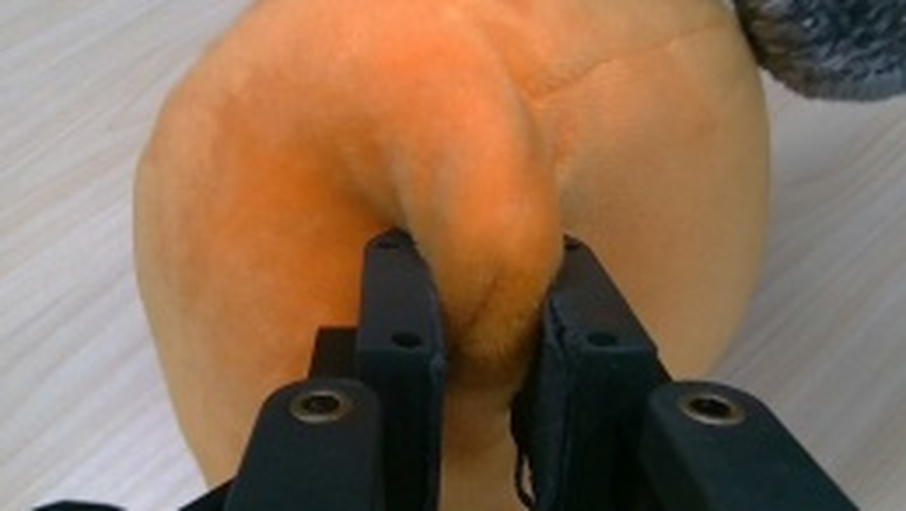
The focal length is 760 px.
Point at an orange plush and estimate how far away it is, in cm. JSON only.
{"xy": [480, 89], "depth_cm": 9.0}
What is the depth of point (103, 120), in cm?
28.1
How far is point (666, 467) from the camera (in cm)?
6.7
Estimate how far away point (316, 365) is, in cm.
8.7
